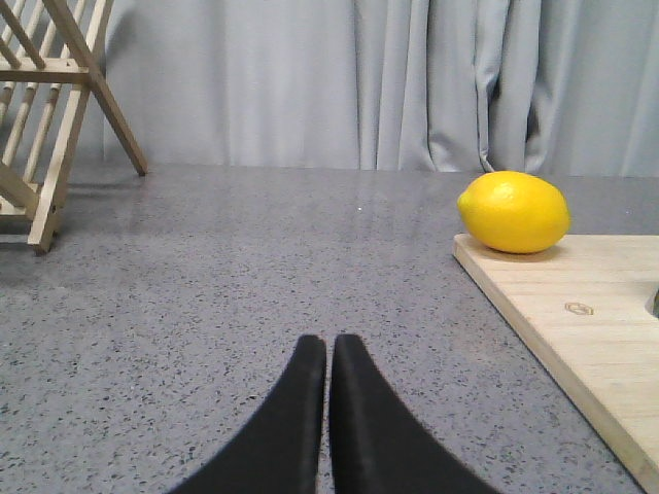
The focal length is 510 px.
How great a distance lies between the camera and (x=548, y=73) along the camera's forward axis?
2.436 ft

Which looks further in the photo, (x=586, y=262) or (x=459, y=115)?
(x=459, y=115)

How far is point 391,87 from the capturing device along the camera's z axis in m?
0.733

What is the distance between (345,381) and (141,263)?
0.361m

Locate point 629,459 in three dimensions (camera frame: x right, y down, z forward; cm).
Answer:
(13.1, 10.2, 22.4)

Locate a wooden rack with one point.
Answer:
(51, 124)

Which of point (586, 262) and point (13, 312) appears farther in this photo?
point (586, 262)

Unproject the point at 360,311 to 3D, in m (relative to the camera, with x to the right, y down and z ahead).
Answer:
(0.021, 0.059, 0.355)

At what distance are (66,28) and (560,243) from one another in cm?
46.6

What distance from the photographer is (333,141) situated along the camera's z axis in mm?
763

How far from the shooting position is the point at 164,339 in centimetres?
31.3

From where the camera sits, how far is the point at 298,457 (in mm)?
66

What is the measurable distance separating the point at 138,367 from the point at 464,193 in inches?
10.66

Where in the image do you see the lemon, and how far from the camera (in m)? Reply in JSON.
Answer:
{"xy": [514, 211], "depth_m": 0.380}

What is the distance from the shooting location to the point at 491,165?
0.794 m

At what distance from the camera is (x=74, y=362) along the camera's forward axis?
0.947 ft

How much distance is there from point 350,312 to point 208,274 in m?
0.124

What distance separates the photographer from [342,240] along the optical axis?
487 mm

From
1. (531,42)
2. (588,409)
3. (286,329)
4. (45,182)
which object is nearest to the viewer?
(588,409)
